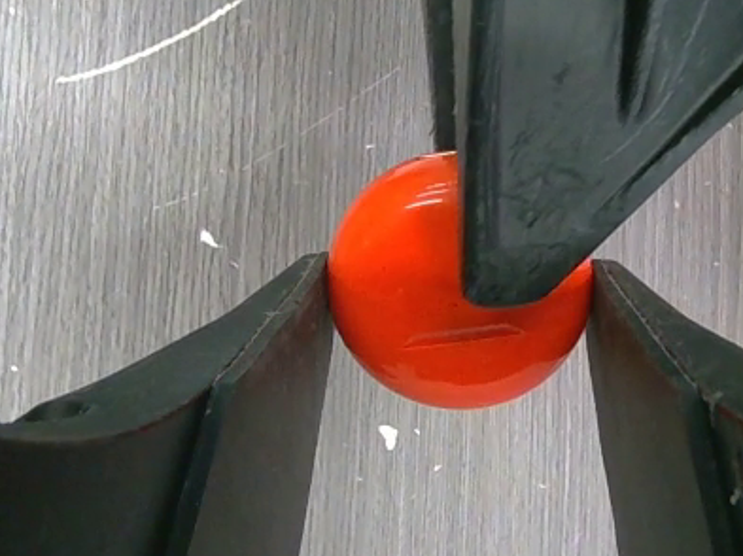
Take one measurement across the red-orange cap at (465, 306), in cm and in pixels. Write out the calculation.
True size ≈ 4.7 cm
Endpoints: (347, 212), (549, 374)
Size in the image = √((549 − 347)² + (374 − 212)²) = 259 px
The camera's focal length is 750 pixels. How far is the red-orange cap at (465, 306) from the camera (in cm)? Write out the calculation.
Depth = focal length × true size ÷ size in the image = 750 × 4.7 ÷ 259 = 13.6 cm
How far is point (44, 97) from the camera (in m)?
0.242
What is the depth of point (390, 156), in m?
0.302
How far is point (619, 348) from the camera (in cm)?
11.4
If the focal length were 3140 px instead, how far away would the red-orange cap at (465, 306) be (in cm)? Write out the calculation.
Depth = focal length × true size ÷ size in the image = 3140 × 4.7 ÷ 259 = 57.0 cm
